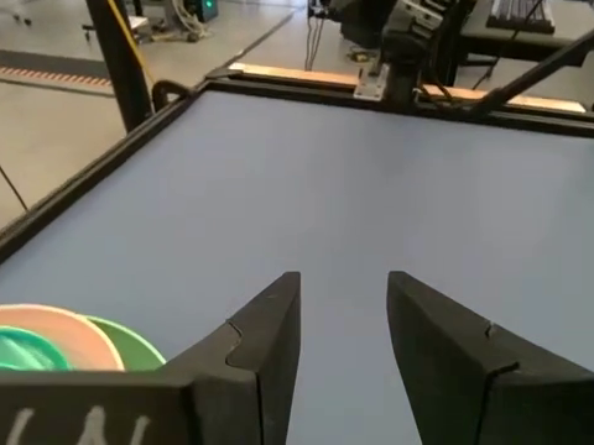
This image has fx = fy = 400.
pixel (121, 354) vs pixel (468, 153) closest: Pixel (121, 354).
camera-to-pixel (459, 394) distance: 6.7 centimetres.
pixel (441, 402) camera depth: 7.4 centimetres.
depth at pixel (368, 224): 46.4 centimetres.
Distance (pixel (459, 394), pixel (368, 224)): 40.2 centimetres.
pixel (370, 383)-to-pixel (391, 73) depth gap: 41.0 centimetres.
